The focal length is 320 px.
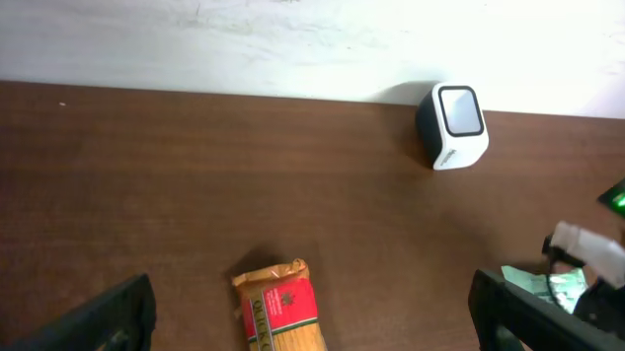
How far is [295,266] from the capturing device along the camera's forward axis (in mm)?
366

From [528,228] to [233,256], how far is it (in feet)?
1.521

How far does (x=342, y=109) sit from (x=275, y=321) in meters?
0.364

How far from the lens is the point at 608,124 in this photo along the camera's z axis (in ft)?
2.304

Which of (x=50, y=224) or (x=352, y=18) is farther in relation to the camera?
(x=352, y=18)

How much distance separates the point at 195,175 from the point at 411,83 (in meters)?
0.391

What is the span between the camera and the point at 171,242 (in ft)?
1.294

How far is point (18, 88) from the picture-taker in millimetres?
461

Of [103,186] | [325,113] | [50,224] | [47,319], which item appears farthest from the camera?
[325,113]

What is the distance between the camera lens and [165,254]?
0.386 metres

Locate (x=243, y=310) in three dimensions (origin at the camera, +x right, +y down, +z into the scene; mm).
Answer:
(-78, 152, 359)

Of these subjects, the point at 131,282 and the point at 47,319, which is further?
the point at 47,319

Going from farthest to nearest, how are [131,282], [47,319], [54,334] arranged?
1. [47,319]
2. [131,282]
3. [54,334]

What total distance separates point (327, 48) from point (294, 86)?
88 mm

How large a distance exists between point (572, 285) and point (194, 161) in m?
0.584

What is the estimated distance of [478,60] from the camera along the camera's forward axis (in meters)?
0.528

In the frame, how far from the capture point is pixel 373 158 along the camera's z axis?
0.524 meters

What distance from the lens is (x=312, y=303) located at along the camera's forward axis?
0.355 m

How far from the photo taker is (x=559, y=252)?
0.375 m

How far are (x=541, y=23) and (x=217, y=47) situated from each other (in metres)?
0.483

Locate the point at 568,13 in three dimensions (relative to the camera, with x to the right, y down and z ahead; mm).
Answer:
(375, -238, 464)

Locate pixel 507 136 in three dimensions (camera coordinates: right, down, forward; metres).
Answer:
(0.379, -0.075, 0.616)

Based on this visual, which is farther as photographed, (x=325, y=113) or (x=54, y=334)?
(x=325, y=113)
